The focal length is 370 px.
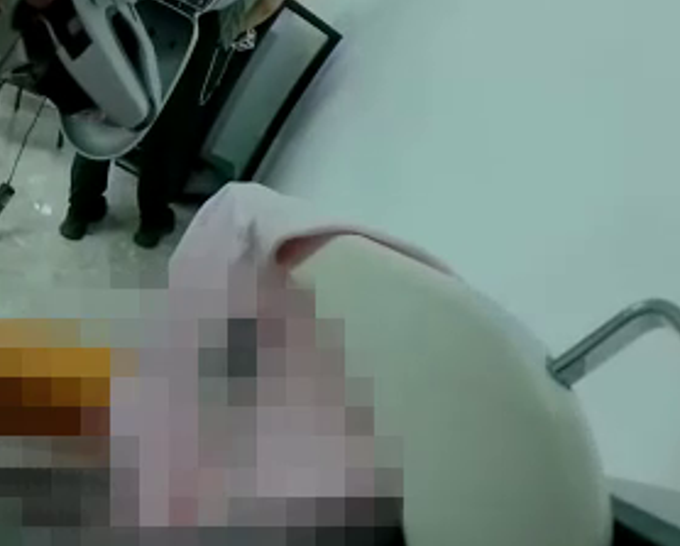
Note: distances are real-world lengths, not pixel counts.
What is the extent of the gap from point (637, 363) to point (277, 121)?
1.68m

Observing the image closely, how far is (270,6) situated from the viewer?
1.14 m

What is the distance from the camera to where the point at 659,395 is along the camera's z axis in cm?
26.2

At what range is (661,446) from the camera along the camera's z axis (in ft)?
0.81

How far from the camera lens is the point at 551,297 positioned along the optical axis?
411mm

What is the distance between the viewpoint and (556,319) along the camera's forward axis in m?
0.40

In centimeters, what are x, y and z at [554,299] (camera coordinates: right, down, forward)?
(26.3, 3.5, 40.8)

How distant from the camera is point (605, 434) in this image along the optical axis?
302 millimetres

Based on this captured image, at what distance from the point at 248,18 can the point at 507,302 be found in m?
1.24

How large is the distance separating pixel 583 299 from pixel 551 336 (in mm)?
62

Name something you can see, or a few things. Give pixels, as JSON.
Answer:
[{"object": "cream plastic hanger", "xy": [485, 483]}]

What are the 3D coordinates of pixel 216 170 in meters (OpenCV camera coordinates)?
(-0.584, -0.461, 1.797)

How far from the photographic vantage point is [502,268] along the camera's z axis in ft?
1.62

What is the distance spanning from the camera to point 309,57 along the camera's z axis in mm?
1534

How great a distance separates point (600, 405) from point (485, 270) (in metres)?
0.26
